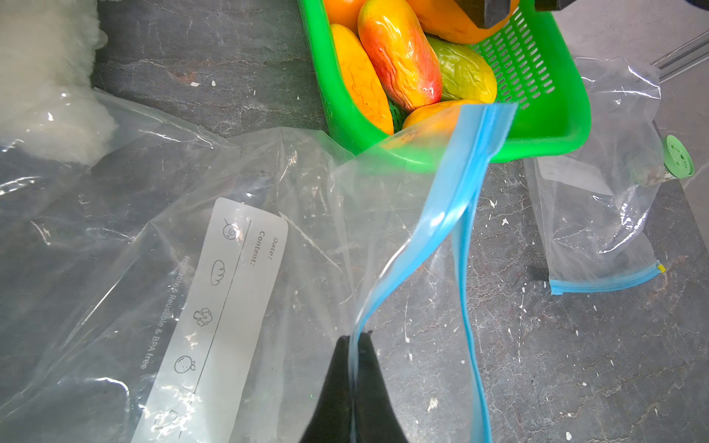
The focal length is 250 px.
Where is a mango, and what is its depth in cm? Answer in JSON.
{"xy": [402, 56], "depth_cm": 20.4}
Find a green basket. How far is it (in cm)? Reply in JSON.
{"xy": [525, 52], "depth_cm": 26.8}
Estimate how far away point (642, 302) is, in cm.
34.2
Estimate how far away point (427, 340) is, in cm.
22.1
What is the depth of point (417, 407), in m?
0.203
